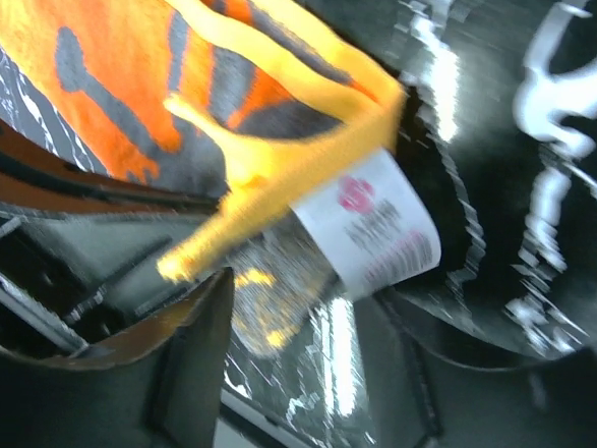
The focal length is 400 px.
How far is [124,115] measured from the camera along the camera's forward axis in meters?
0.215

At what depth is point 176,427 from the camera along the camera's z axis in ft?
0.262

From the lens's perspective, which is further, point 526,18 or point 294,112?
point 294,112

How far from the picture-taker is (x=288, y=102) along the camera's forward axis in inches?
5.41

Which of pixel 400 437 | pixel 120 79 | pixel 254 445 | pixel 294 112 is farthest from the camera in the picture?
pixel 254 445

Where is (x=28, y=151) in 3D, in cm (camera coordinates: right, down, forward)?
(-11.3, -3.0, 16.5)

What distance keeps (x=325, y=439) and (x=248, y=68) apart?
18.5 cm

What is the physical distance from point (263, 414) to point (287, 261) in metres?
0.153

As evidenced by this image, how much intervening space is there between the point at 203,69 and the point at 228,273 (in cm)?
8.2

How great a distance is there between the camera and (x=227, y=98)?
155mm

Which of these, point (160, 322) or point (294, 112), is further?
point (294, 112)

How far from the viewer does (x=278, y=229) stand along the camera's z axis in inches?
5.87

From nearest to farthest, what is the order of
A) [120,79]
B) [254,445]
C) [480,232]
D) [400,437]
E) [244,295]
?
[400,437] → [480,232] → [244,295] → [120,79] → [254,445]

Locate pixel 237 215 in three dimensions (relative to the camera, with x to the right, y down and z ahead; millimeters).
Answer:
(-19, -3, 122)

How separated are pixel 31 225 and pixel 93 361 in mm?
112

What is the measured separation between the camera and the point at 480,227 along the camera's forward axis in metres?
0.116

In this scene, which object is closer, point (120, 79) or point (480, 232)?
point (480, 232)

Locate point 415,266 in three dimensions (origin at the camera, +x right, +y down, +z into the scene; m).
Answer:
(0.035, 0.013, 0.119)

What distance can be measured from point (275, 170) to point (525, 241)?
2.91 inches

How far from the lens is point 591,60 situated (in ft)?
0.284

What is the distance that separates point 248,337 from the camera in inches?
7.32

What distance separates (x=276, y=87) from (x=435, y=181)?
0.207ft

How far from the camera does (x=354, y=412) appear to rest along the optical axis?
0.185 m
